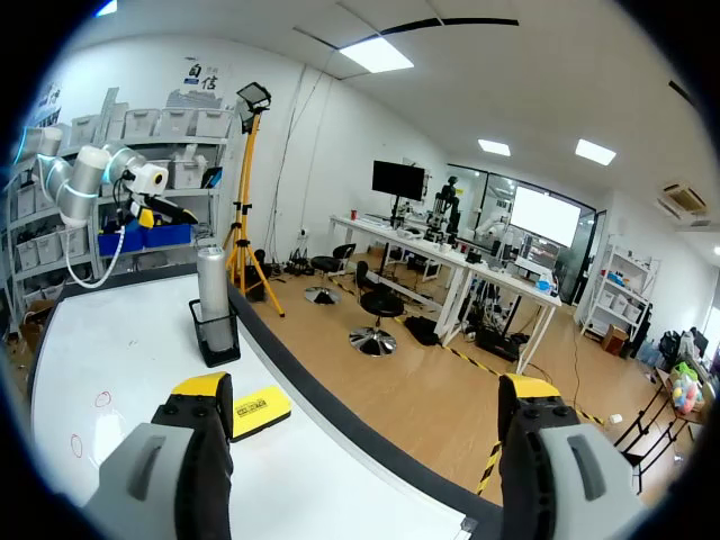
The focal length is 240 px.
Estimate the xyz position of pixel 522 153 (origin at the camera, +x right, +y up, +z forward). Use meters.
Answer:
(2.928, 2.276, 3.281)

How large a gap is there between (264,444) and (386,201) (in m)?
4.116

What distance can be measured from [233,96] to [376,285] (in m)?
2.404

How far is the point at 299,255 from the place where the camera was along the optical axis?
303.9cm

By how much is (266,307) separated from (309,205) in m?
1.526

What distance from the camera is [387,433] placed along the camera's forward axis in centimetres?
104.5

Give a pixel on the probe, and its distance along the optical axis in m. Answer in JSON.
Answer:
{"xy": [212, 276], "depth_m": 0.306}

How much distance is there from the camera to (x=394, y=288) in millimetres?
2788

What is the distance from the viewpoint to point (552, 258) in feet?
5.002

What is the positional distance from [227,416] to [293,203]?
9.614 feet

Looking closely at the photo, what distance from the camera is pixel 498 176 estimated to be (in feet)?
15.213

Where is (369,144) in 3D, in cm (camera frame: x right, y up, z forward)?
(5.9, 201.4, 326.1)

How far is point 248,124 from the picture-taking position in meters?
1.598

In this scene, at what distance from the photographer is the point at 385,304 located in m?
1.650

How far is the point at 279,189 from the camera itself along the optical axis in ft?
8.232

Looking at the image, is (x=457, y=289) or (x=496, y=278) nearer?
(x=496, y=278)

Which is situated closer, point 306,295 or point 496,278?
point 496,278

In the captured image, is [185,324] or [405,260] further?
[405,260]
